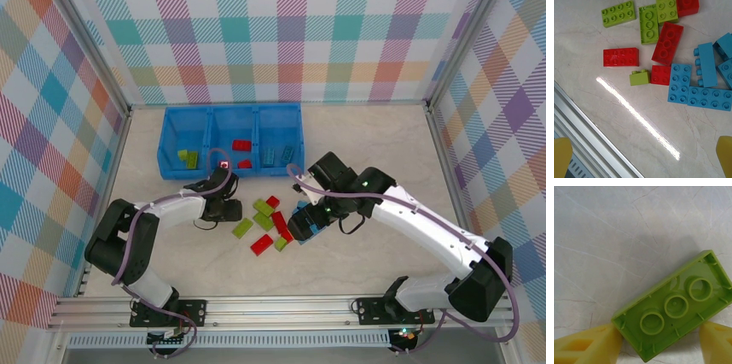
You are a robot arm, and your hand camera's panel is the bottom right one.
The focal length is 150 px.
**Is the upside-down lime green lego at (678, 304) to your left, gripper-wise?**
no

